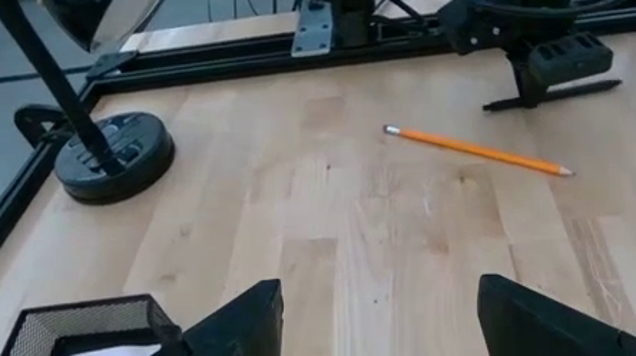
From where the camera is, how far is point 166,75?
2.115ft

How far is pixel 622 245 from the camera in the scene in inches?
13.49

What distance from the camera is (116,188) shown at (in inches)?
19.12

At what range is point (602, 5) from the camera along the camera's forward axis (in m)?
0.418

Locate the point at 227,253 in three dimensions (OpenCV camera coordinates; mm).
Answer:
(-81, 68, 413)

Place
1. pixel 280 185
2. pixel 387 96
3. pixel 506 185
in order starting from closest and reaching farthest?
pixel 506 185 → pixel 280 185 → pixel 387 96

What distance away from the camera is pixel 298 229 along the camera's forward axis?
1.369ft

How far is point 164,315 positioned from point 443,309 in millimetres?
210

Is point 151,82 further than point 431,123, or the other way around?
point 151,82

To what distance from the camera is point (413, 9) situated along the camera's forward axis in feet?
1.995

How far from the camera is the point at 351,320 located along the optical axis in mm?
340

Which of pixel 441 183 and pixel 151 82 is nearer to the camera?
pixel 441 183

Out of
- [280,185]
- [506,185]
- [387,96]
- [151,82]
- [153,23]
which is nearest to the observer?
[506,185]

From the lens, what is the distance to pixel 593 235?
1.161ft

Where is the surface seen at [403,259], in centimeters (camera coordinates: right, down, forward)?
(6.9, 6.7, 37.2)

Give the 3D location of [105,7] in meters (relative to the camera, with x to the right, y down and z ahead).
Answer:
(-0.156, -0.125, 0.354)

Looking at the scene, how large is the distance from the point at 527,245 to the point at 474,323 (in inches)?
3.33

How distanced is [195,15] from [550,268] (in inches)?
119.73

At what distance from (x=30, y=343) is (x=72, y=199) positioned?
0.206 metres

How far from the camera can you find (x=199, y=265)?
16.14 inches

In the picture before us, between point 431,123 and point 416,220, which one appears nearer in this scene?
point 416,220

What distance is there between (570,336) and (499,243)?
317 mm

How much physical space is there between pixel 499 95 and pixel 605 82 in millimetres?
108
